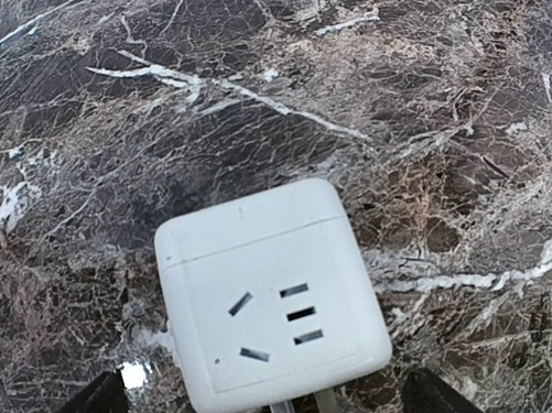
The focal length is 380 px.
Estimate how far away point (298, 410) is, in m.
0.13
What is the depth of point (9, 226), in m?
0.17
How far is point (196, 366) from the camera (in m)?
0.09
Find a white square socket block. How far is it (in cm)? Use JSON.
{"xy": [273, 310], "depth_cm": 9.3}
